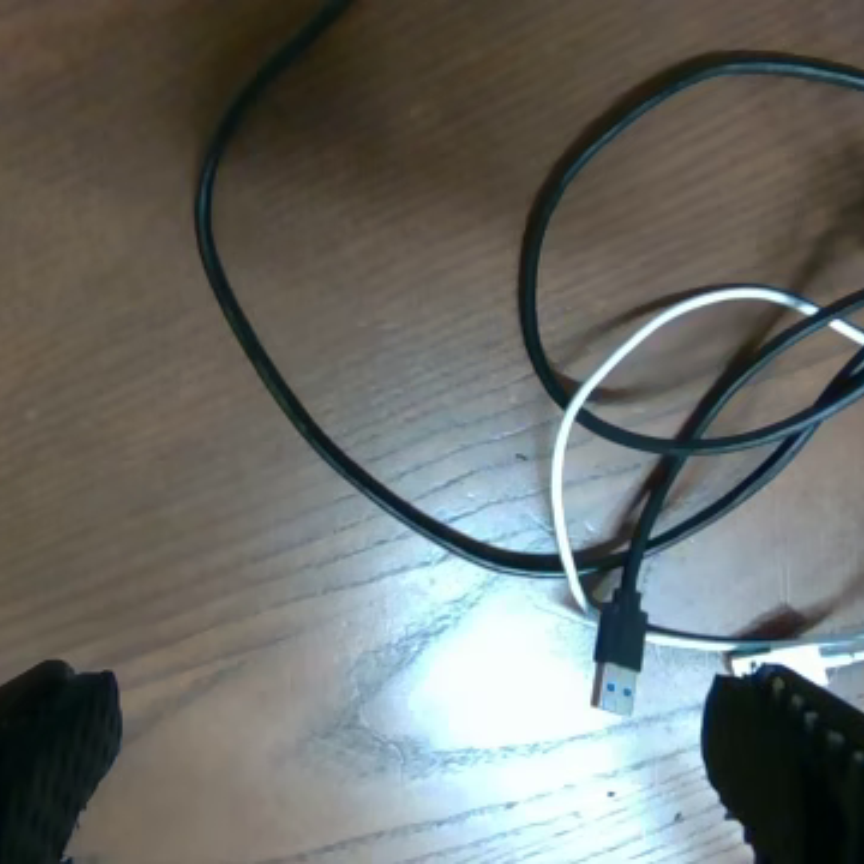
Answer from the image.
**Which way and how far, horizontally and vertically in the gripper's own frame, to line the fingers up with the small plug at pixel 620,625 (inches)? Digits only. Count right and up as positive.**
2.3, -3.0

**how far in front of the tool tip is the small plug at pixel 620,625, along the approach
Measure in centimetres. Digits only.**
10.6

